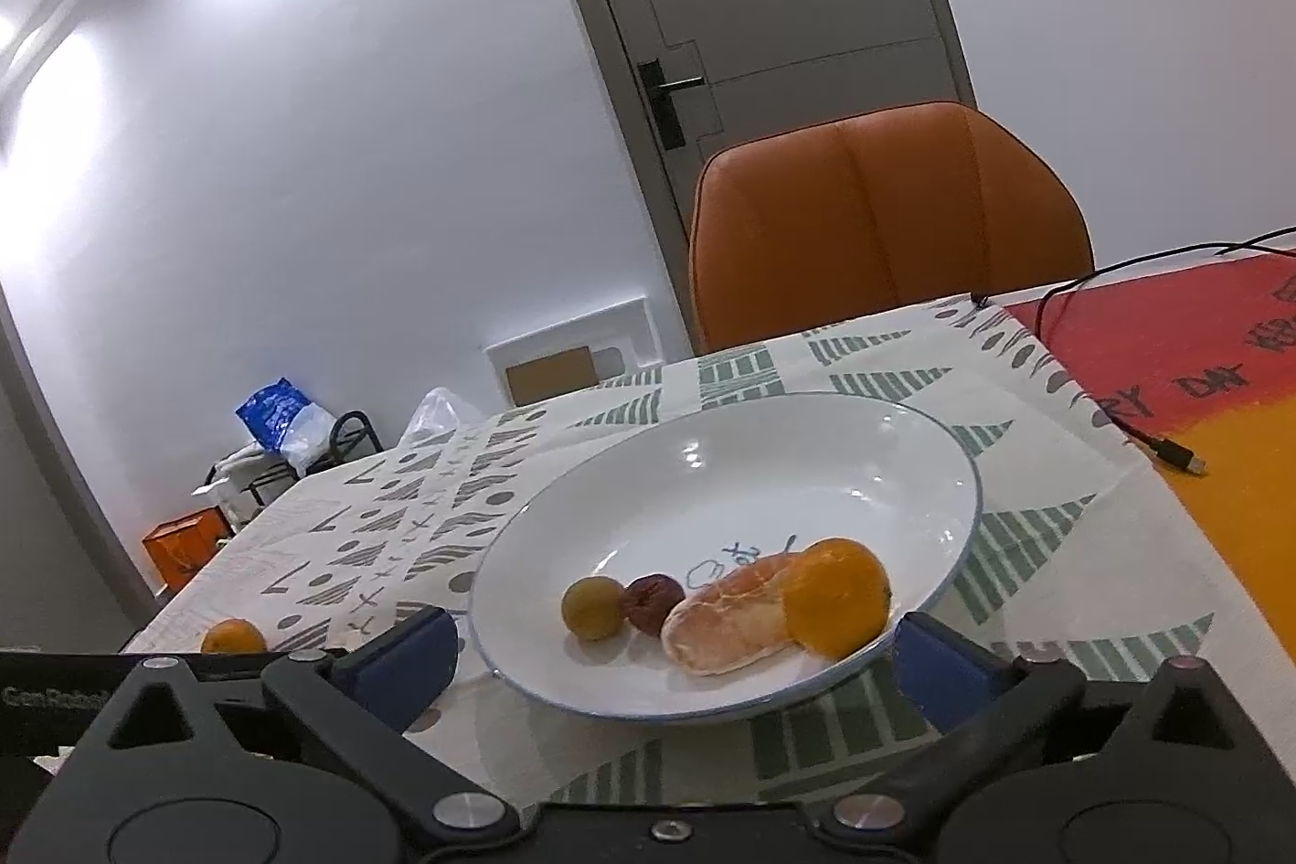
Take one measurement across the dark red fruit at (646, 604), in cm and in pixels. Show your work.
True span ~ 2.4 cm
Opposite edges: (632, 626), (666, 576)
Apparent span = sqrt((666 - 632)**2 + (626 - 576)**2) = 60 px
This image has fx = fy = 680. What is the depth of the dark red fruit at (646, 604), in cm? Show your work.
Distance from the camera = focal length * true span / apparent span = 680 * 2.4 / 60 = 27.2 cm
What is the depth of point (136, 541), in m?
2.220
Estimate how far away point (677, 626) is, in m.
0.242
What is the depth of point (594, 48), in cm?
149.9
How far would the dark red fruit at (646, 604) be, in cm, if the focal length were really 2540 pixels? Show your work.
Distance from the camera = focal length * true span / apparent span = 2540 * 2.4 / 60 = 101.6 cm
